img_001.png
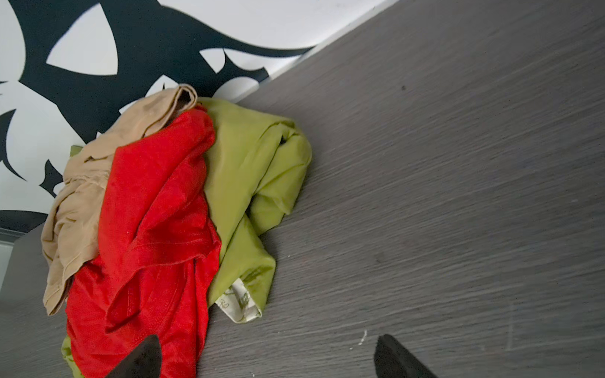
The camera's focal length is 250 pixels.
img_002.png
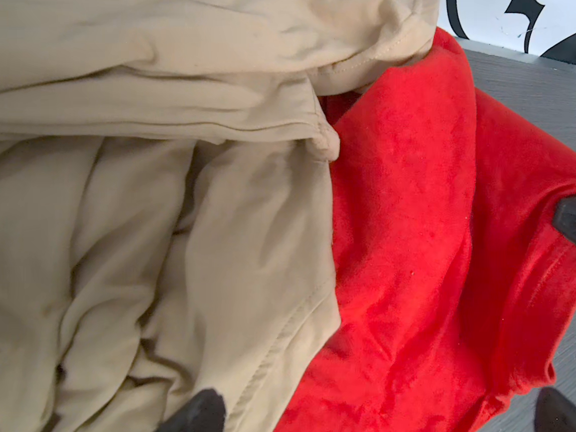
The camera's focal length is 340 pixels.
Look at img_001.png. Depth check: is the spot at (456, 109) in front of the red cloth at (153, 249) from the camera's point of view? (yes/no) No
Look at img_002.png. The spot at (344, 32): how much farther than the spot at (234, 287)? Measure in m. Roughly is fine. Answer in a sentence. That's about 0.05 m.
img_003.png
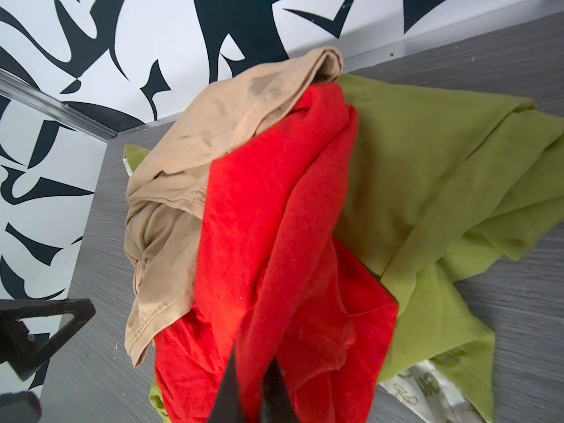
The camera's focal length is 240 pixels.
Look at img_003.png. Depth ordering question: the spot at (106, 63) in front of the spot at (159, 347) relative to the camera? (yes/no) No
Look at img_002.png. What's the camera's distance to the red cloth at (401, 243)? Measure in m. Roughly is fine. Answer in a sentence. It's about 0.18 m away.
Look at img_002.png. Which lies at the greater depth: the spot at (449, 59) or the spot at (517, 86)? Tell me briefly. Probably the spot at (517, 86).
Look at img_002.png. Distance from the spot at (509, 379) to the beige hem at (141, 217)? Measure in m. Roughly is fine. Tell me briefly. roughly 0.22 m
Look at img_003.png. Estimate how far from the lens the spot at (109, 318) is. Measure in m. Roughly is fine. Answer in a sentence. It's 0.37 m away.
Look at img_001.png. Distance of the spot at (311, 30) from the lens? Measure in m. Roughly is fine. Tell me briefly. About 0.35 m from the camera.
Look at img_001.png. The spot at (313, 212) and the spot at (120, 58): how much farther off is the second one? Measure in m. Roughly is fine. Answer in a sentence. The spot at (120, 58) is 0.06 m farther back.
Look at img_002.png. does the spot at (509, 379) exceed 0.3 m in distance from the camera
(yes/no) No
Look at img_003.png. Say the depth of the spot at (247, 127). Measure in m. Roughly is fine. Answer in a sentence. It's roughly 0.18 m from the lens.
